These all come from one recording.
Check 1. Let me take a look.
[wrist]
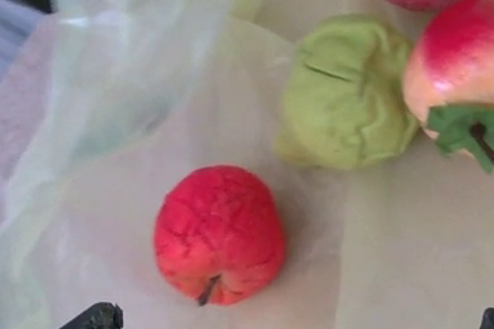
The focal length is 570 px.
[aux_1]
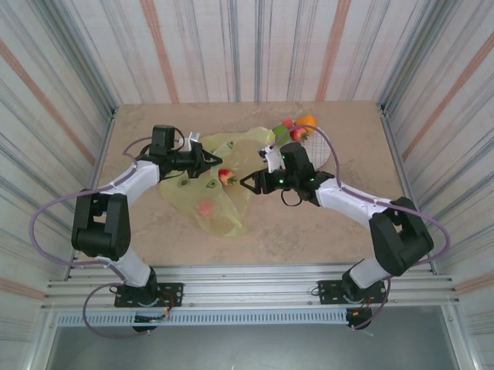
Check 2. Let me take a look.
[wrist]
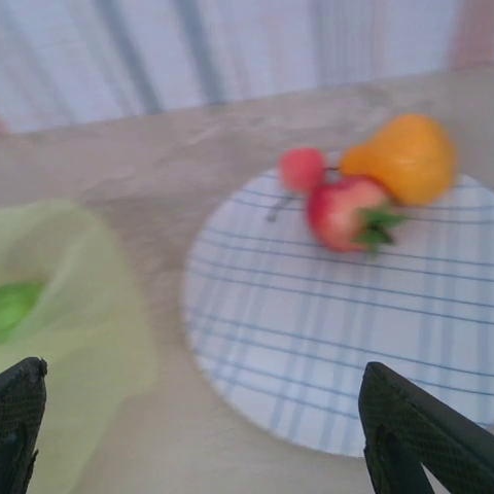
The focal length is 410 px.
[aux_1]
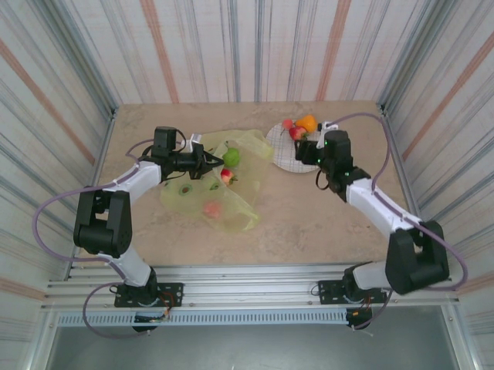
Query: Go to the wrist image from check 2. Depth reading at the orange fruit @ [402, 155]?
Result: Its depth is about 11.1 inches.
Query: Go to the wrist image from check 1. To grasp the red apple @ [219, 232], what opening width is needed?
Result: That'd be about 2.4 inches.
